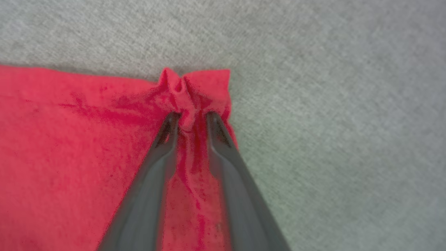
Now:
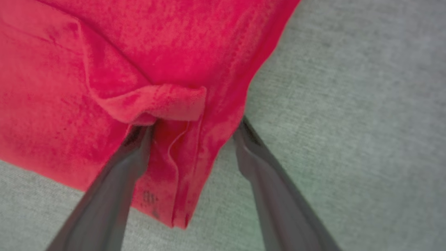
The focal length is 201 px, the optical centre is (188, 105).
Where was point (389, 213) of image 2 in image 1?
out of view
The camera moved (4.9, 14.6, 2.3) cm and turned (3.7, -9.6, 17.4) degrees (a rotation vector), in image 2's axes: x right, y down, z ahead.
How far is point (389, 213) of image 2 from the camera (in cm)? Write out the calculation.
Same point in image 1: out of view, so can't triangulate
Depth by eye: about 9.2 cm
